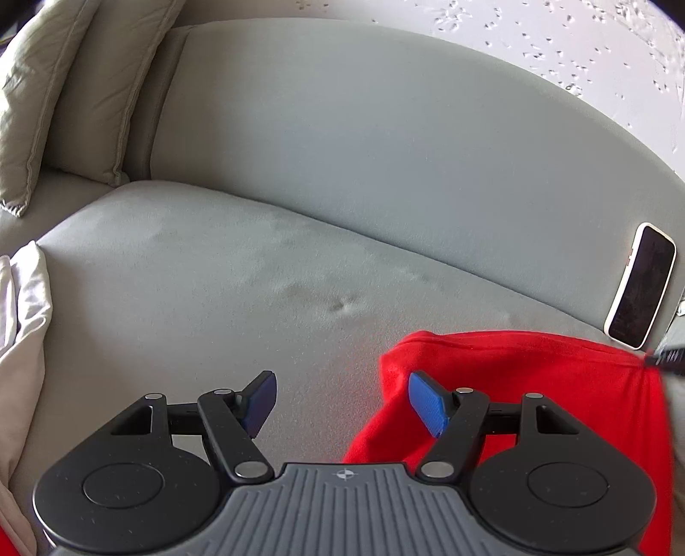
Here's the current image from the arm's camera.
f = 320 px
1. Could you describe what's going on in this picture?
A black gripper with two blue-padded fingers reaches in over a grey sofa, where a piece of red fabric is spread out. A phone with a pale edge leans against the backrest on the right, and cushions and some pale crumpled cloth are on the left.
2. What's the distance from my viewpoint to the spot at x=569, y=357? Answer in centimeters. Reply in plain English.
The spot at x=569, y=357 lies at roughly 24.7 cm from the camera.
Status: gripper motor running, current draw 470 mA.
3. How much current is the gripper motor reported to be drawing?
The gripper motor is reported to be drawing 470 mA.
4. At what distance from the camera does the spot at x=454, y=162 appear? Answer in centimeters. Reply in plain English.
The estimated depth of the spot at x=454, y=162 from the camera is 32.2 cm.
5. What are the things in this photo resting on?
A grey sofa
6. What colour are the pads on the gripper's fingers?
The pads on the gripper's fingers are blue.
